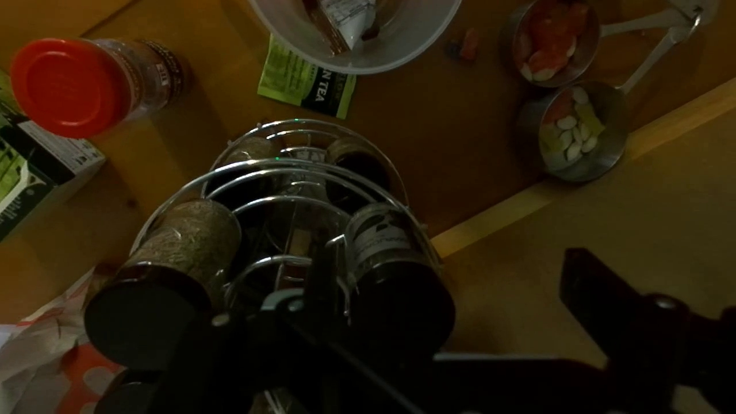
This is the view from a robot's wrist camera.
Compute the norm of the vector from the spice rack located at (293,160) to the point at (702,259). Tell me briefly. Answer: ~24 centimetres
